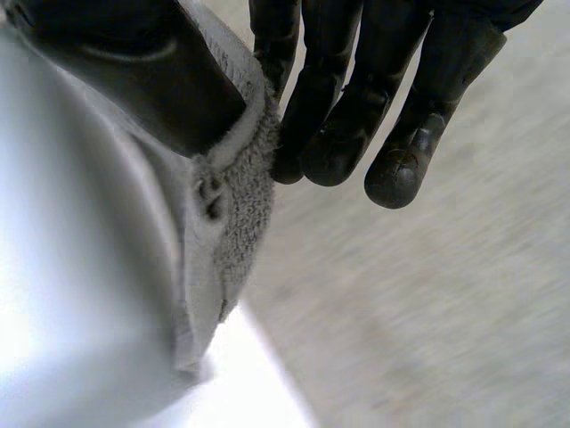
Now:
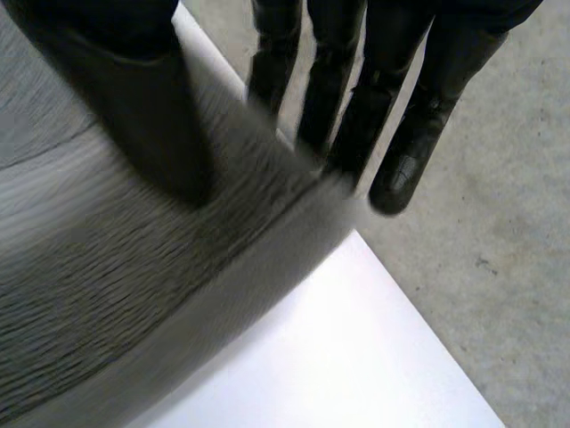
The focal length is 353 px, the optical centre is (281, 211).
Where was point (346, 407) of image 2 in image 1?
out of view
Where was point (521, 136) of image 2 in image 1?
[416, 290]
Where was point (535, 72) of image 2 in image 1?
[425, 237]
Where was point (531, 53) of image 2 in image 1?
[422, 221]
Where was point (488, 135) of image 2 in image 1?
[390, 285]
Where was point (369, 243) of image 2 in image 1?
[289, 370]
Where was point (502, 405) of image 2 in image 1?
out of view
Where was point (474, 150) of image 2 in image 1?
[379, 296]
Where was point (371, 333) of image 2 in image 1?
out of view
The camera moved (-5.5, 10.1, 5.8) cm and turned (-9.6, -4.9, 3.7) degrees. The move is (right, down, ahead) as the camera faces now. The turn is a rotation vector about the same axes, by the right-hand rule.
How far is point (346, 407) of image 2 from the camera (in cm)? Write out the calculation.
Same point in image 1: out of view, so can't triangulate
Depth ≈ 25.5 cm
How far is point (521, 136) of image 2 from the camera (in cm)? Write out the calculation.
Same point in image 1: (416, 290)
Lens distortion: small
With the camera's turn undone = (416, 290) rotated by (9.6, 4.9, -3.7) degrees = (452, 221)
Shift in y = 221 − 136 = 85 px
Pixels from centre = 221 − 211 = 10 px
Depth = (focal length × move down − pixels from centre × move ahead) ÷ shift = (353 × 10.1 − 10 × 5.8) ÷ 85 = (3565.3 − 58) ÷ 85 = 3507.3 ÷ 85 = 41.3 cm
